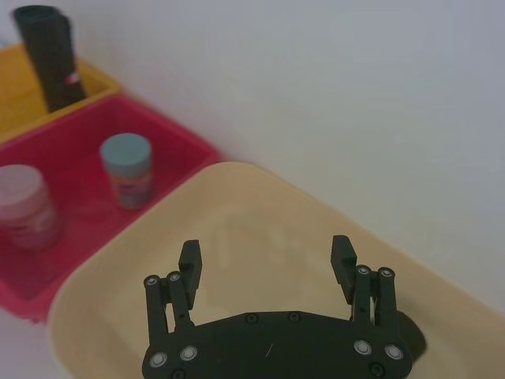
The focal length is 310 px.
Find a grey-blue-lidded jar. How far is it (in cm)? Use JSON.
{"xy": [125, 153], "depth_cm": 31.7}
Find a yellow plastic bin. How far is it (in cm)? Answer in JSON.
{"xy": [24, 112], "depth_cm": 44.2}
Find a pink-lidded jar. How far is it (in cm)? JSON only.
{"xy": [28, 217], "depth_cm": 27.7}
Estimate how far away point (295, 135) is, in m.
0.31
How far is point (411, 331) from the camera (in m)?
0.32
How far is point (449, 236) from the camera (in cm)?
27.5
